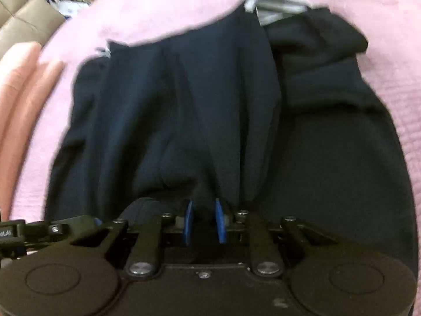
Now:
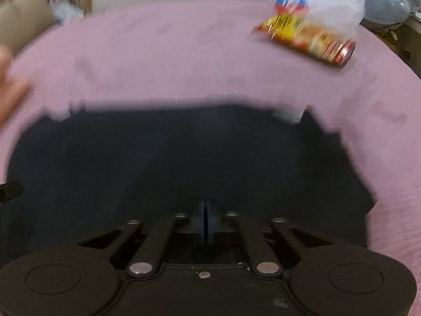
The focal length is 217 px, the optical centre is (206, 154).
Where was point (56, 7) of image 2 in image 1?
[59, 8]
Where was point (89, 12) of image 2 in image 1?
[92, 1]
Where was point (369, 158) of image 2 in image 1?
[363, 28]
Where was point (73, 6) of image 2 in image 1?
[76, 2]
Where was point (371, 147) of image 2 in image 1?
[364, 22]
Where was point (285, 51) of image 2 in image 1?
out of view
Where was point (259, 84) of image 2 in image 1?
out of view
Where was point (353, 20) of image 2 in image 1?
out of view
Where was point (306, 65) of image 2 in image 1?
out of view
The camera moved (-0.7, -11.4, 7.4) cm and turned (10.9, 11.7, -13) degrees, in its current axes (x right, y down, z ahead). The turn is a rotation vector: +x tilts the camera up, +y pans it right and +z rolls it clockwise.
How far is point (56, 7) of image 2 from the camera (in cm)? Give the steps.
Match in image 1: (59, 8)
Lens distortion: too large to triangulate
Depth by eye ≈ 108.3 cm
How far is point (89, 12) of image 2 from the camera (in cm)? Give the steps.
Match in image 1: (92, 1)
Lens distortion: too large to triangulate
Depth by eye ≈ 136.6 cm
